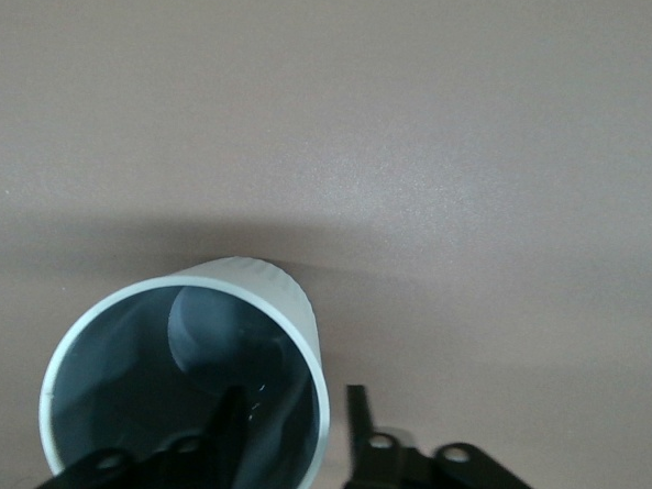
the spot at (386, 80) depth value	0.208 m.
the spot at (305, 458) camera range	0.134 m.
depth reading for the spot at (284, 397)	0.212 m.
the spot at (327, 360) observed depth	0.215 m.
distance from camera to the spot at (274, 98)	0.207 m.
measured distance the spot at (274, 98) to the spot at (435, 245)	0.107 m.
